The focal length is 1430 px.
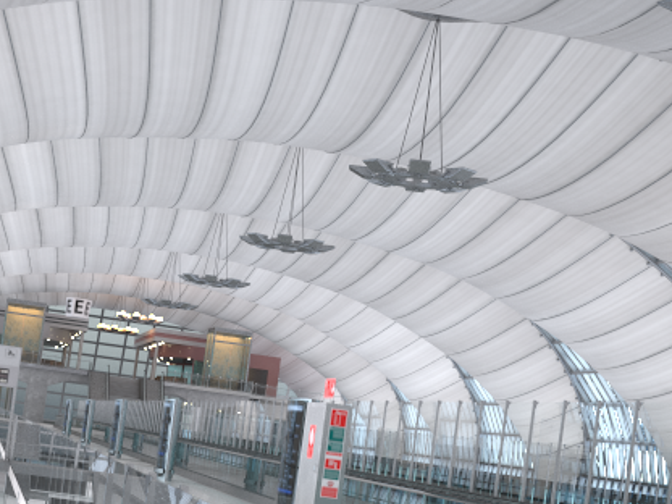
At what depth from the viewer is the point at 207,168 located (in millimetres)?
64388

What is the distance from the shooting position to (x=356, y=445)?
26851 millimetres

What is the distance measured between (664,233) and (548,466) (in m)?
36.6

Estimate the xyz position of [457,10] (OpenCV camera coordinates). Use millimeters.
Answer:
(2867, -5784, 36052)

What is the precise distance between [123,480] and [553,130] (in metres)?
42.5

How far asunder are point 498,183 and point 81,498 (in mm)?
44946

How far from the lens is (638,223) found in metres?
53.5

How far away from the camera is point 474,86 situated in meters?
46.9

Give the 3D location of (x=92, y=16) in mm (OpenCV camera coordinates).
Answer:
(-7221, -6980, 42807)

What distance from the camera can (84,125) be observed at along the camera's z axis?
48694mm

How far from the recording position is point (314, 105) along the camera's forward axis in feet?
158

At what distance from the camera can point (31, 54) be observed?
43.6m

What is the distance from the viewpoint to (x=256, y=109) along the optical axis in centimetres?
4838

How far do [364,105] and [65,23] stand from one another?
10.6 m

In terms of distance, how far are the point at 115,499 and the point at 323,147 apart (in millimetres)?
45885

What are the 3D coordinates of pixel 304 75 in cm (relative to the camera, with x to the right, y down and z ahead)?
(-105, -557, 4640)

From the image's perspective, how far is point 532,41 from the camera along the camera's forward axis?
45.1 m
